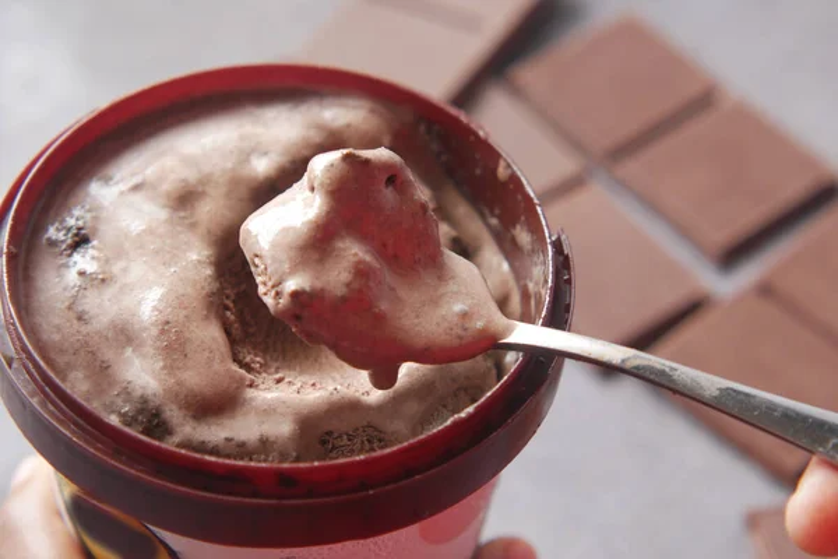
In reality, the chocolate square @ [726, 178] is 4.2 cm wide.
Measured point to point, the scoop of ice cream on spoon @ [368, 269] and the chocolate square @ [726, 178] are 22.6 cm apart.
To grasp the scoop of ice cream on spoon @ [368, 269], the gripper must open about 3.2 cm.
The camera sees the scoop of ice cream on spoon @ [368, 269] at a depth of 17.3 cm.
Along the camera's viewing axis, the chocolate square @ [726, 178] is 37.8 cm out.
